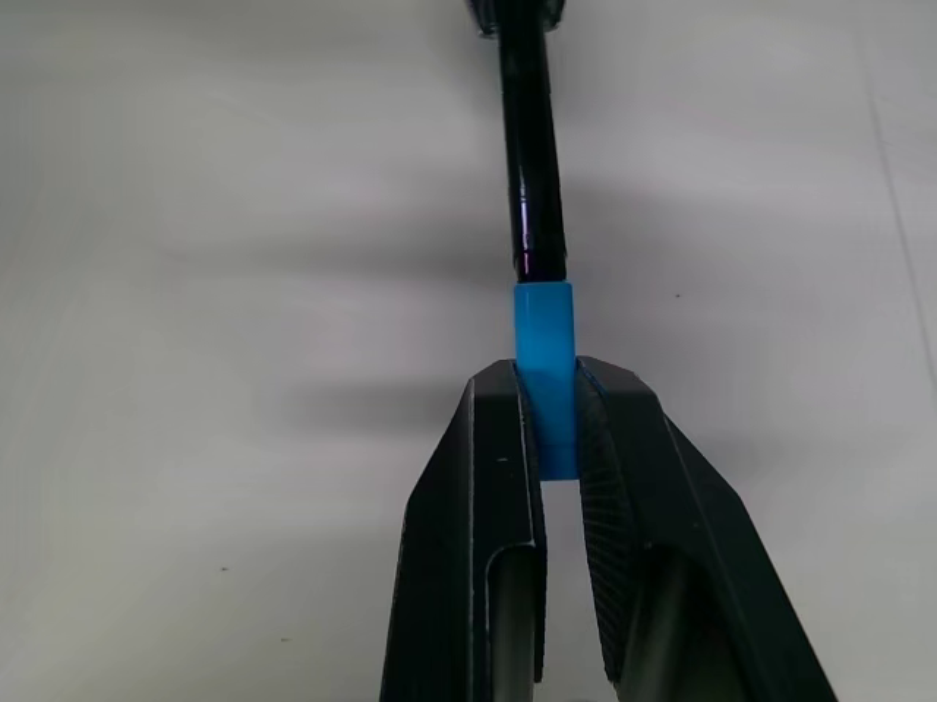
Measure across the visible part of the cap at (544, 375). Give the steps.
Physical size: about 3.1 cm
Opposite edges: (544, 283), (546, 479)
Size in pixels = sqrt((546 - 544)^2 + (479 - 283)^2) = 196 px
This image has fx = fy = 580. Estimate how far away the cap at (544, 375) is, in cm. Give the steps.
Distance from the camera = focal length * physical size / size in pixels = 580 * 3.1 / 196 = 9.2 cm
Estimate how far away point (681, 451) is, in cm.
7.0
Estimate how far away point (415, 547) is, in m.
0.062
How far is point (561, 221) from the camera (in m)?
0.100
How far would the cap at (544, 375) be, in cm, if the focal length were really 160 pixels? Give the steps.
Distance from the camera = focal length * physical size / size in pixels = 160 * 3.1 / 196 = 2.5 cm
